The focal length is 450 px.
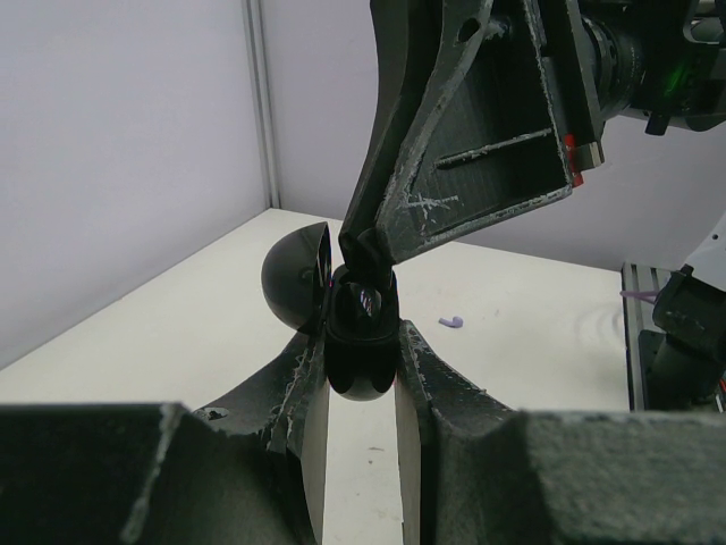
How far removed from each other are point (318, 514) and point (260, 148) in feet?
3.036

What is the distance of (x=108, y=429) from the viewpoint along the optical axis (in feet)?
0.110

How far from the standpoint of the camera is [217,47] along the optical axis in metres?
0.777

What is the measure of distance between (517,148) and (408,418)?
0.110 metres

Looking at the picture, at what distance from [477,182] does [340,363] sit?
3.03 inches

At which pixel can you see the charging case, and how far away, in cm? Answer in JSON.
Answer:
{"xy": [360, 341], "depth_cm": 11.6}

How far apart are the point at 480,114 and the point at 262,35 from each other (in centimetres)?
84.2

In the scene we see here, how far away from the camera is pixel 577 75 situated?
158mm

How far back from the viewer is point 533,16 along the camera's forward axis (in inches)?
5.93

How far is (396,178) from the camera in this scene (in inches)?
5.23

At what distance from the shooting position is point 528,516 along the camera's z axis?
0.034m

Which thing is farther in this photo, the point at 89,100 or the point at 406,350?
the point at 89,100

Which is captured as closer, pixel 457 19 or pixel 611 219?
pixel 457 19

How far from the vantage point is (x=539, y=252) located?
82.9 centimetres

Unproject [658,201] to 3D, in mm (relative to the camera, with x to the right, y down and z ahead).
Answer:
(475, -121, 709)

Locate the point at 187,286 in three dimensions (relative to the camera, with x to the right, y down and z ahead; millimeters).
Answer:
(-281, 15, 709)

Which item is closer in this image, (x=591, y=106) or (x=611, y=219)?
(x=591, y=106)

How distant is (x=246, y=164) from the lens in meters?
0.916
